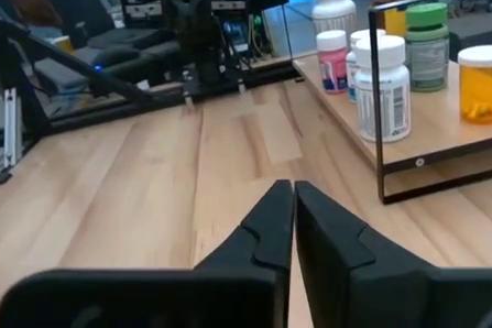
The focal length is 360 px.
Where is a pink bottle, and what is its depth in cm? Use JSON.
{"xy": [331, 40], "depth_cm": 46.1}
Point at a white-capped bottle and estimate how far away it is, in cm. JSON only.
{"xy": [394, 79], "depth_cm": 31.9}
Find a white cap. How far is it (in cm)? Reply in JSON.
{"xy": [488, 56], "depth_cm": 31.8}
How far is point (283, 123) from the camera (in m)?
0.542
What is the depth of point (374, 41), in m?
0.271
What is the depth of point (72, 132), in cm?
69.8
